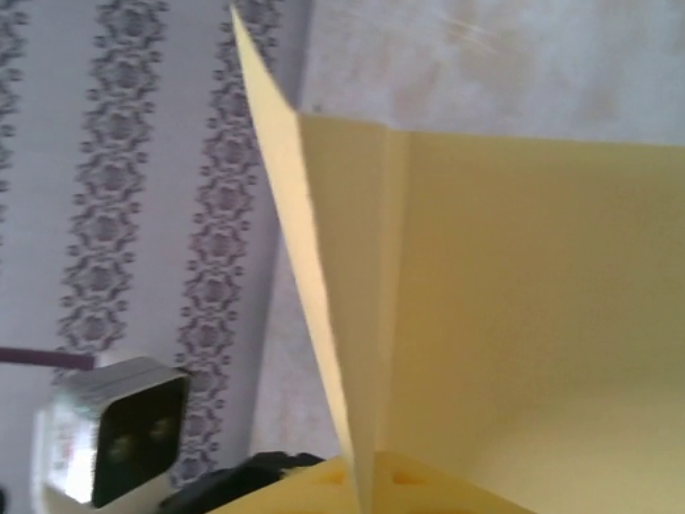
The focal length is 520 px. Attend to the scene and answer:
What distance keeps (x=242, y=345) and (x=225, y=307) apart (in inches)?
2.10

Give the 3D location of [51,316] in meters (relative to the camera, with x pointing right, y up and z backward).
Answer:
(-0.324, -0.067, -0.587)

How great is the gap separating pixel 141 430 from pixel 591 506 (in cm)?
15.9

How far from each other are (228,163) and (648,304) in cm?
54.6

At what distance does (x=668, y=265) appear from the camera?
16.9cm

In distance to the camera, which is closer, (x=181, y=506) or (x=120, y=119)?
(x=181, y=506)

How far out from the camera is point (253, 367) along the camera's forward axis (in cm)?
66.1

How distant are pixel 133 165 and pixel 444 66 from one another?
16.00 inches

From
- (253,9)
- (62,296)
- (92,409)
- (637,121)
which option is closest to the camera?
(92,409)

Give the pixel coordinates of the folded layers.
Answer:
(579,304)

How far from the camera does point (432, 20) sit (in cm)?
36.6

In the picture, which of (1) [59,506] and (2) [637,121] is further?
(2) [637,121]

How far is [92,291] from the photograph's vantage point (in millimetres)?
600

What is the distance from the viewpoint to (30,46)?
0.570 meters

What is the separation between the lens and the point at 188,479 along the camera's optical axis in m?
0.641

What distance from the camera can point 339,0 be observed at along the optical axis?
0.554 m

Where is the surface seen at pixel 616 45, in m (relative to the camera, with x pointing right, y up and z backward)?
(0.117, 0.090, -0.217)

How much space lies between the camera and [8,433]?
1.906 ft
